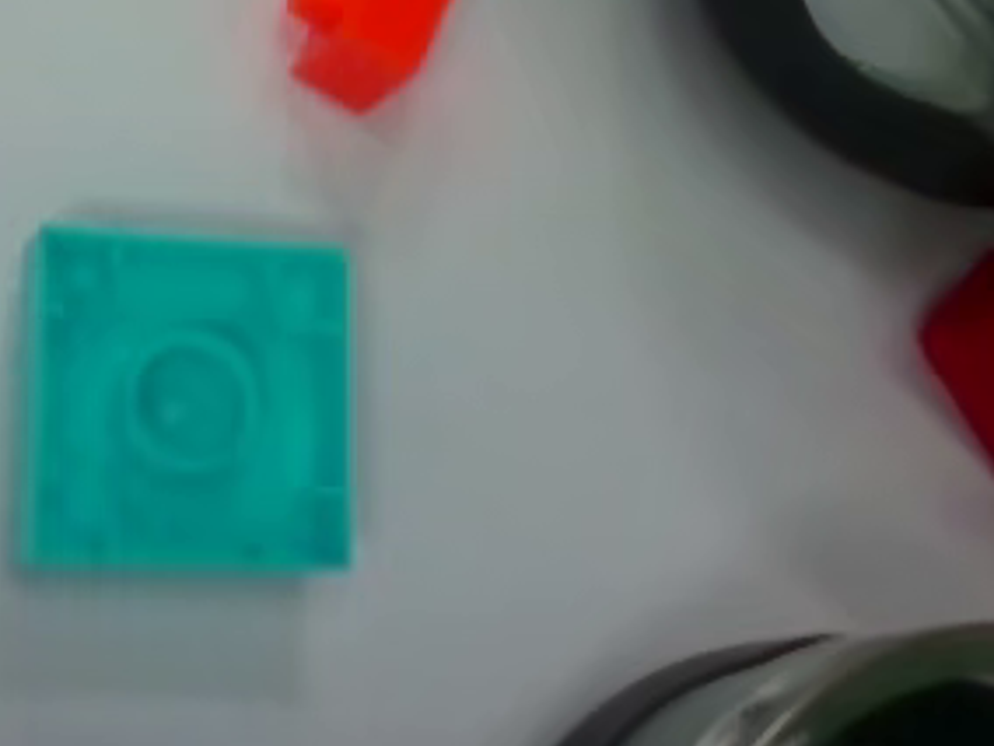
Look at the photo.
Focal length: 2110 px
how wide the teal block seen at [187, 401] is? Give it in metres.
About 0.033 metres, judging by the image.
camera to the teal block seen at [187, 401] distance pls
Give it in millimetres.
Approximately 208 millimetres.
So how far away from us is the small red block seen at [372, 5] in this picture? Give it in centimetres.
It's roughly 21.8 centimetres from the lens.
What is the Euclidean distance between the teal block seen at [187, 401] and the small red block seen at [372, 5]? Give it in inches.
Straight line: 1.8 inches.
